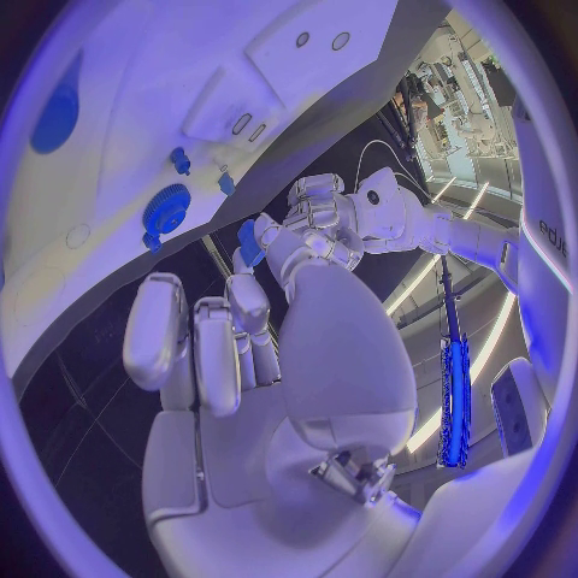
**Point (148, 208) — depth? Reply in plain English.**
The camera sees point (148, 208) at a depth of 12.6 cm.

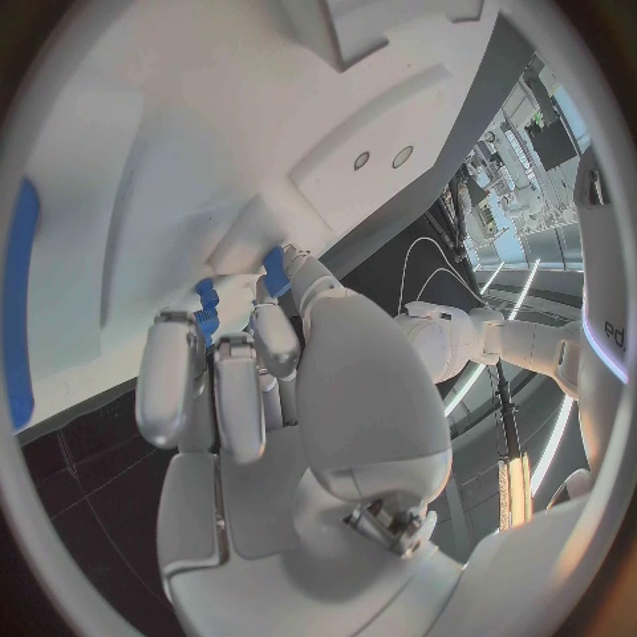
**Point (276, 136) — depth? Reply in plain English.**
The camera sees point (276, 136) at a depth of 6.0 cm.

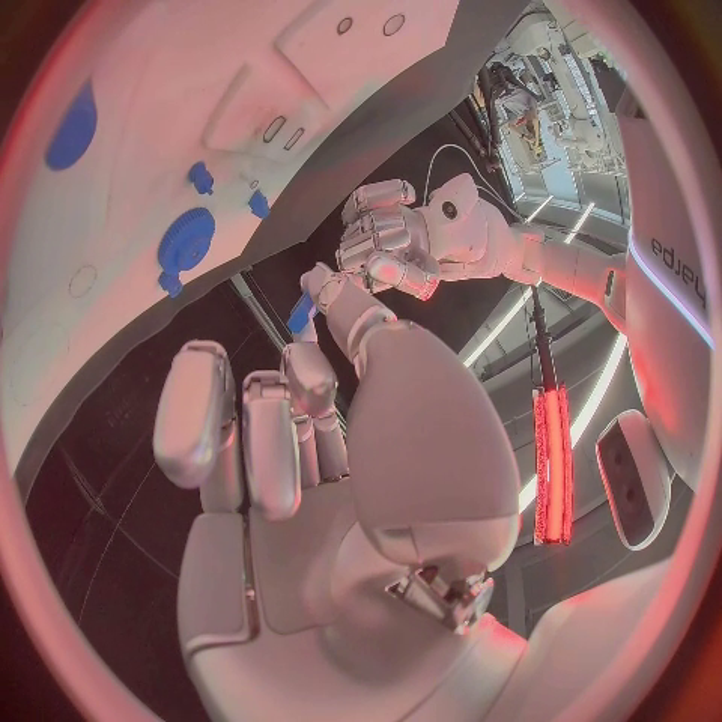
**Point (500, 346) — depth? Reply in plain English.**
The camera sees point (500, 346) at a depth of 297.7 cm.

